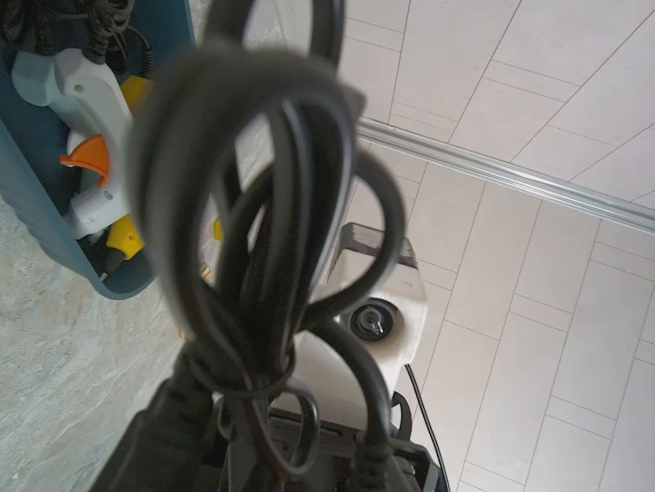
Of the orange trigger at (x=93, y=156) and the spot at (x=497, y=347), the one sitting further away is the spot at (x=497, y=347).
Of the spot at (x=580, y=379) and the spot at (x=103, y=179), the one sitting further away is the spot at (x=580, y=379).
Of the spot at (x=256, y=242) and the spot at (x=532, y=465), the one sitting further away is the spot at (x=532, y=465).
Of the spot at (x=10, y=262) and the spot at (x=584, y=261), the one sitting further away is the spot at (x=584, y=261).
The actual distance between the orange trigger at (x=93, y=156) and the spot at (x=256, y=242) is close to twenty-three centimetres.
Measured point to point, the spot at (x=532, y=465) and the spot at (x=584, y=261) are forty-one centimetres apart.
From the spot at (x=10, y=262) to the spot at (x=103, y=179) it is nine centimetres.
